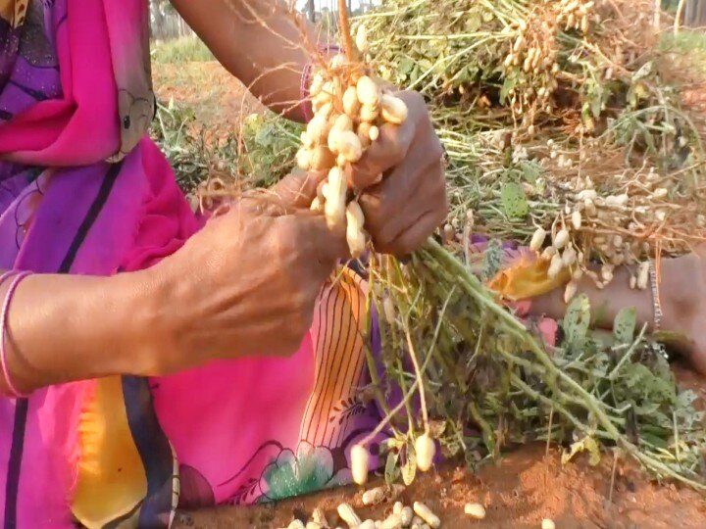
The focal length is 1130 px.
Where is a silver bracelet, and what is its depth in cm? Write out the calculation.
Location: (656, 309)
Edges: (651, 261), (665, 359)
Span in the image = √((665 − 651)² + (359 − 261)²) = 99 px
Actual span ≈ 7.0 cm
Depth = focal length × actual span ÷ span in the image = 1130 × 7.0 ÷ 99 = 79.9 cm
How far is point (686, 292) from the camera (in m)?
0.80
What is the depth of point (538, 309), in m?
0.79
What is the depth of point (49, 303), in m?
0.55
